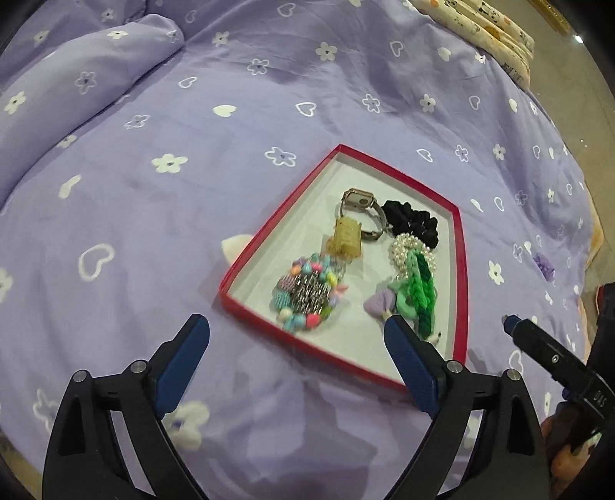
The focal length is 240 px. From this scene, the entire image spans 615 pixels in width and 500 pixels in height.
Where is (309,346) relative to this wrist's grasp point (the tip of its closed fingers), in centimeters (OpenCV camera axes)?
(0.9, 2.6, 1.6)

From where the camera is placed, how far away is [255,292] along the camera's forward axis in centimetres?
18.9

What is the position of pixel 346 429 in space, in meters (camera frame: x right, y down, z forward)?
(0.035, 0.123, 0.130)

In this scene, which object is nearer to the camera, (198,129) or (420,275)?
(420,275)

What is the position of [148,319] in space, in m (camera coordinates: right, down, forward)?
(-0.106, 0.047, 0.141)

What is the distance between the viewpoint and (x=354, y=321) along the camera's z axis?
19.2 centimetres

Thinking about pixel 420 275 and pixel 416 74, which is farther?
pixel 416 74

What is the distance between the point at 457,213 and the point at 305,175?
0.777 feet

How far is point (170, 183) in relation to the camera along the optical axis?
22.1 cm

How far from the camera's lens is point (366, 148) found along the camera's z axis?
0.36m

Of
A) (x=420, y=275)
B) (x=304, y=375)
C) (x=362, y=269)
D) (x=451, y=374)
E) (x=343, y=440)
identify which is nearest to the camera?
(x=451, y=374)

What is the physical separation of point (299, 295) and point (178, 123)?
11.99 inches

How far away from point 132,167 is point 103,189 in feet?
0.15

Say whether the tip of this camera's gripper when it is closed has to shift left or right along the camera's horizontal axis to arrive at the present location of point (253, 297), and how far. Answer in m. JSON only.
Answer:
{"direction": "left", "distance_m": 0.034}

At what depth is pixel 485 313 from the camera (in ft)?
0.74

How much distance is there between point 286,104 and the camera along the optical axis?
0.36 m

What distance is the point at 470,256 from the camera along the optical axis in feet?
0.92

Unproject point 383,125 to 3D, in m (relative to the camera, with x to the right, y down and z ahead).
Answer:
(0.165, -0.243, 0.385)

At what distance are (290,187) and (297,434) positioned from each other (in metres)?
0.24

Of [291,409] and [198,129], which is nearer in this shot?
[291,409]

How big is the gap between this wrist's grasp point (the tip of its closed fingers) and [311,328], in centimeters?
5.6

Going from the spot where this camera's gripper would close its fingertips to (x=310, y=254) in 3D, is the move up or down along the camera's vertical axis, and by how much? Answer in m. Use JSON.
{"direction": "up", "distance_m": 0.033}

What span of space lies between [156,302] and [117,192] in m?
0.14

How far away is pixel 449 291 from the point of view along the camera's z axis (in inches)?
9.18

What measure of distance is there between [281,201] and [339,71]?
33.5 cm

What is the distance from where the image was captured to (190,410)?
0.365ft

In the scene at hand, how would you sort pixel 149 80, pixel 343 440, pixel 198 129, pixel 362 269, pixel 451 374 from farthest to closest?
pixel 149 80
pixel 198 129
pixel 362 269
pixel 343 440
pixel 451 374
